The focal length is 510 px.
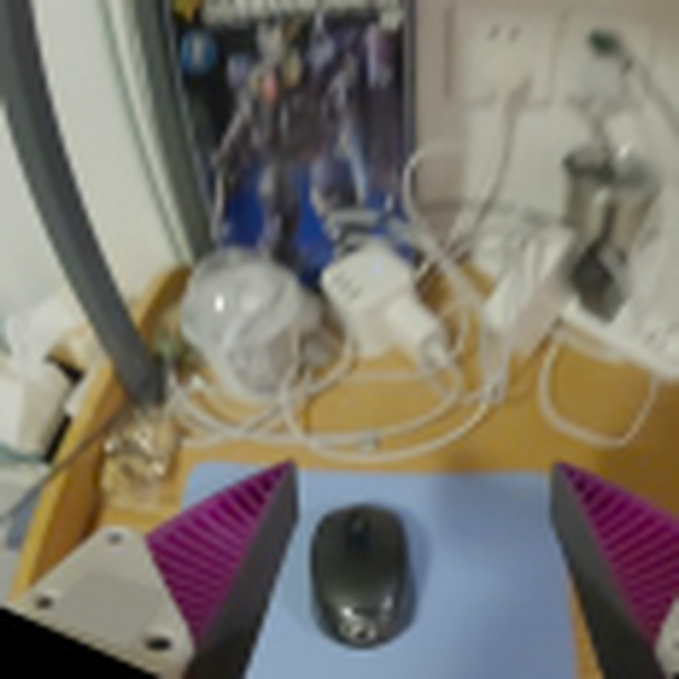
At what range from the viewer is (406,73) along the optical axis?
0.331 m

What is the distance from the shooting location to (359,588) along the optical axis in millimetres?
261

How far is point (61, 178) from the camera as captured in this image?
0.902 ft

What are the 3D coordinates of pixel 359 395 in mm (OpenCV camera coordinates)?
(16, 45, 413)

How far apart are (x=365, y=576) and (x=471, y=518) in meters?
0.094

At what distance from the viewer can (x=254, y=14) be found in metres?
0.313

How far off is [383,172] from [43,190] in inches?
10.18

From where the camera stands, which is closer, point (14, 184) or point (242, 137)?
point (242, 137)

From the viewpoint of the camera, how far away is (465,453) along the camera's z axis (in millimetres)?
359

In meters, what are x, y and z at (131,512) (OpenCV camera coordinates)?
(-0.164, 0.136, 0.358)

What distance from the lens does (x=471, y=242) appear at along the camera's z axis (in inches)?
19.51

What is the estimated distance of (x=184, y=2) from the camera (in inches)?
12.20

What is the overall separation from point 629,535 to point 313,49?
1.158 feet

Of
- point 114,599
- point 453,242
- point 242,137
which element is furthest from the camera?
point 453,242

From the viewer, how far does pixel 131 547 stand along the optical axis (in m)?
0.106

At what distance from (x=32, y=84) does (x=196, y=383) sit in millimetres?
278

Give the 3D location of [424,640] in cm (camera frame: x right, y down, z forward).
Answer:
(4.3, 18.6, 27.0)

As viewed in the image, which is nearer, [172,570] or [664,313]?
[172,570]

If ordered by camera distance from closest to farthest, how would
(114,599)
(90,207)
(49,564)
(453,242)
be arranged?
(114,599) → (49,564) → (453,242) → (90,207)

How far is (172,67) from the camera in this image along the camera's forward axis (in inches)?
13.83

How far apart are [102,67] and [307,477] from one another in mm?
433

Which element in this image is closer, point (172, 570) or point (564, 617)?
point (172, 570)

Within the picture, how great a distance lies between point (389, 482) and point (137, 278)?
43.7cm
